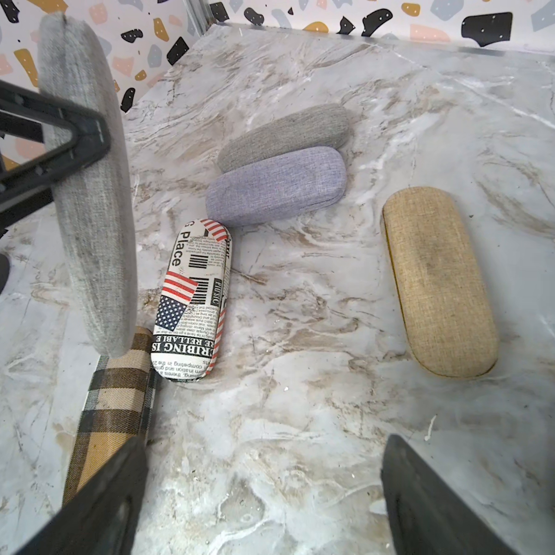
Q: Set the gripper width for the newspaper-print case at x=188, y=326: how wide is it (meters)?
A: It measures about 0.065 m.
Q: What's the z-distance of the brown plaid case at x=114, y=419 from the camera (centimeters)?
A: I'd estimate 25.7 cm.
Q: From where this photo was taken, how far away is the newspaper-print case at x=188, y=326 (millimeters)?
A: I'd say 287 mm.
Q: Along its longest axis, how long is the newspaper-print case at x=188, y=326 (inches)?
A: Somewhere around 6.1 in.
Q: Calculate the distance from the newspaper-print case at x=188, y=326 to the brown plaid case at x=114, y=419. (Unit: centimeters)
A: My estimate is 9.1 cm.
